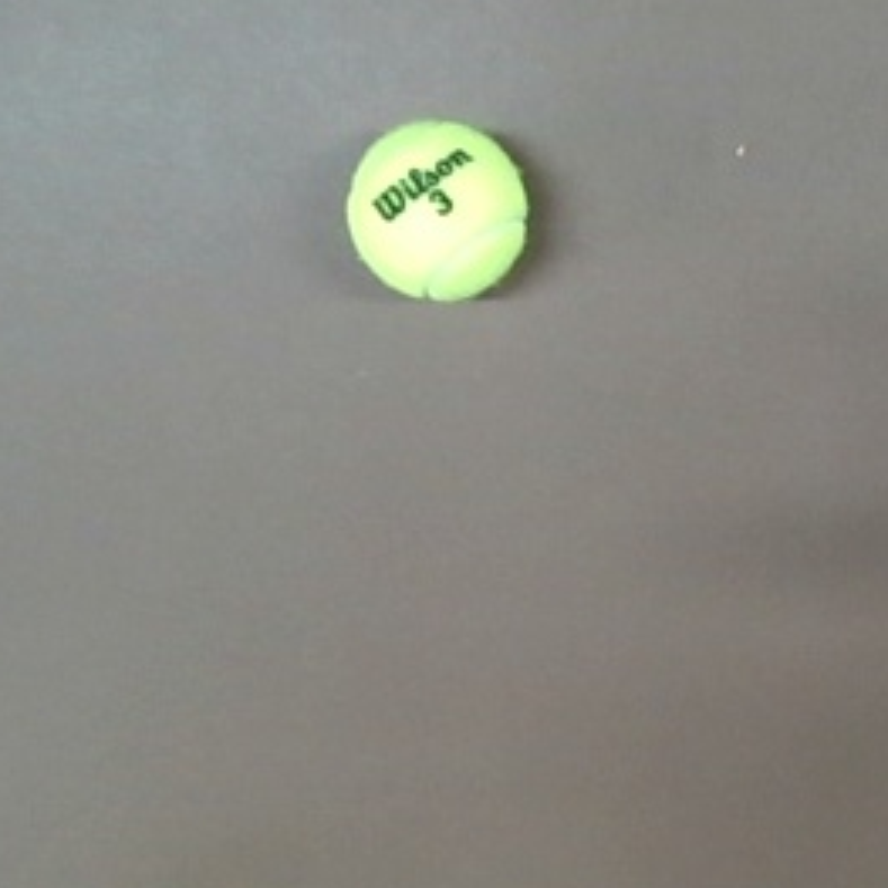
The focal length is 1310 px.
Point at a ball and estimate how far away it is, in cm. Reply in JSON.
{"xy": [440, 197], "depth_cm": 48.0}
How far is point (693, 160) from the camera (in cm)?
53.8
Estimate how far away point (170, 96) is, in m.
0.531
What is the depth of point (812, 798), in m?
0.609
